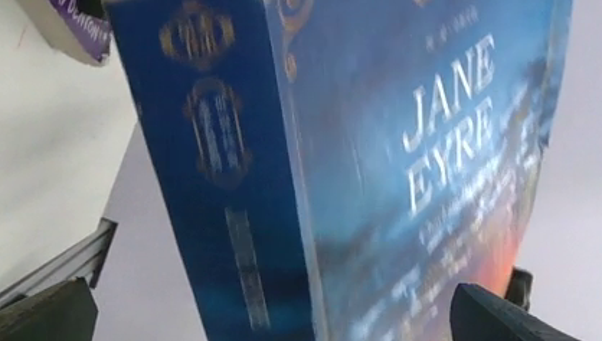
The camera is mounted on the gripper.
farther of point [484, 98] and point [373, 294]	Point [484, 98]
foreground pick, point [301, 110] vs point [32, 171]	Point [301, 110]
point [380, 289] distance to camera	15.7cm
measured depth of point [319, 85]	11.5cm
